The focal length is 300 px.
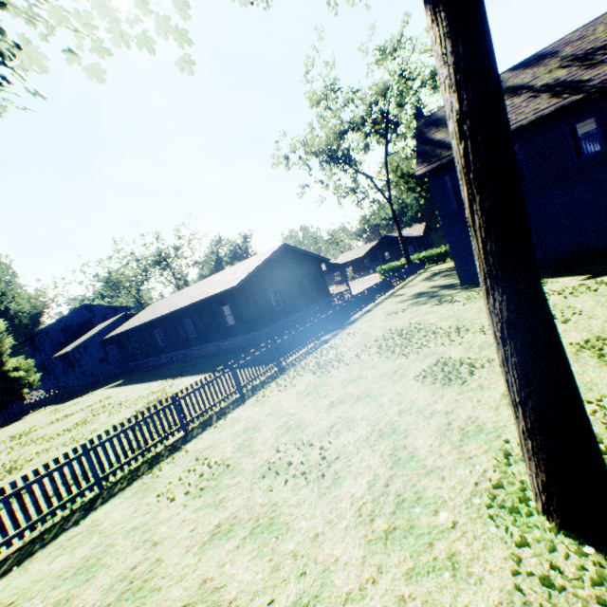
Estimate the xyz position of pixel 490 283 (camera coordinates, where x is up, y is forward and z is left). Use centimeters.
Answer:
(20, 305, -188)

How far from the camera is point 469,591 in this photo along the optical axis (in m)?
2.91

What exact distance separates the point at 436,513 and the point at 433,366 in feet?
15.9

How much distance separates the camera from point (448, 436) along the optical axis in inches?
205

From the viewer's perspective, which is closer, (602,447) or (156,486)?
(602,447)

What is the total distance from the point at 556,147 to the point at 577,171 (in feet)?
4.78

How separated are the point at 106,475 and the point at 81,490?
57 centimetres

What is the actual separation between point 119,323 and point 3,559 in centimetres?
3366

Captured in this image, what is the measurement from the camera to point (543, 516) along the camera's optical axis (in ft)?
11.0

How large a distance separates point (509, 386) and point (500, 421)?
2.47 m

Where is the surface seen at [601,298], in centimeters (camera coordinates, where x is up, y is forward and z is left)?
(15, 894, -878)

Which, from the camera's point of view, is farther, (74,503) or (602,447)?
(74,503)

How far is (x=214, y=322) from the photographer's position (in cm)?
2330

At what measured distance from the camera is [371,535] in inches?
152

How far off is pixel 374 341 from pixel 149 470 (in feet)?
29.0

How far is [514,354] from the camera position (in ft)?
10.0

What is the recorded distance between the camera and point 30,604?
4664 mm

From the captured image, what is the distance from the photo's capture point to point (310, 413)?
7.93 meters

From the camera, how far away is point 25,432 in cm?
1941

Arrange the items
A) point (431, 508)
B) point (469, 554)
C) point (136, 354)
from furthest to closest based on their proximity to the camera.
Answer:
point (136, 354), point (431, 508), point (469, 554)

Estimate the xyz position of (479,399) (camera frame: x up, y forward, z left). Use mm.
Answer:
(-1894, 5973, -3462)

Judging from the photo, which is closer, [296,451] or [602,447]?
[602,447]

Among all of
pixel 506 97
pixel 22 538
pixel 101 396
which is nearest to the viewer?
pixel 22 538
